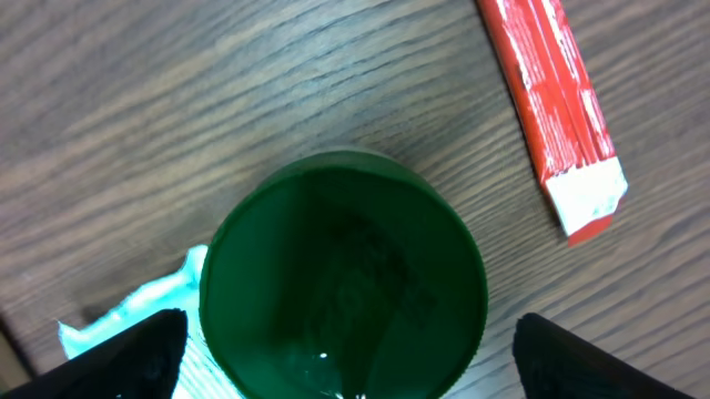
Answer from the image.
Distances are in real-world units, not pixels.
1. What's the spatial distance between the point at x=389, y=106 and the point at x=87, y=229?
0.147m
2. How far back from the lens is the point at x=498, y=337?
0.174m
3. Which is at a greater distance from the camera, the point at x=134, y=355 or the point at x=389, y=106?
The point at x=389, y=106
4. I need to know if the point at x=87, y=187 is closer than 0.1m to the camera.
No
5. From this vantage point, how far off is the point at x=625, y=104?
0.155m
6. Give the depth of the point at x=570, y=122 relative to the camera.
0.146m
